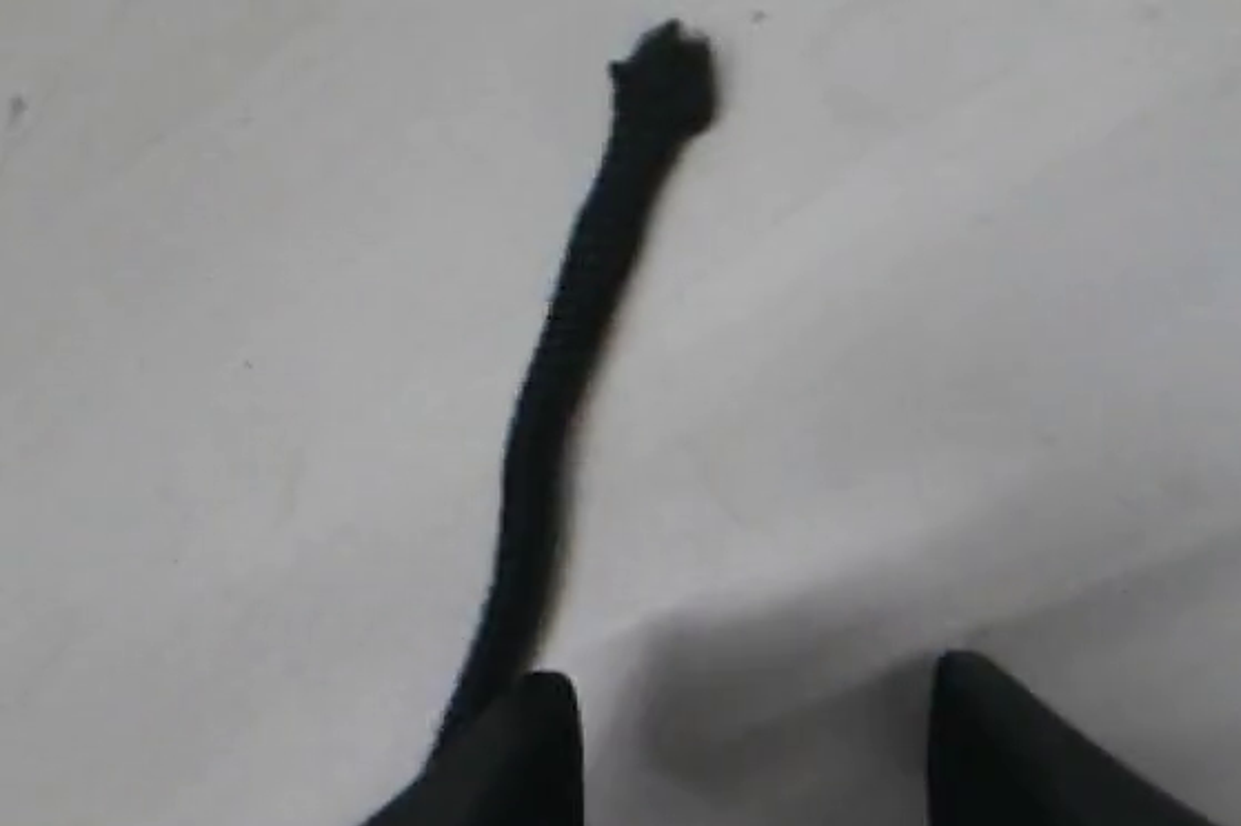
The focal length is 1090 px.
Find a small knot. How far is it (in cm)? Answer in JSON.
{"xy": [662, 83], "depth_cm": 13.2}
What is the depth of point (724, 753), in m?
0.133
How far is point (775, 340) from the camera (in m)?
0.131
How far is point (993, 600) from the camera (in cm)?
12.4
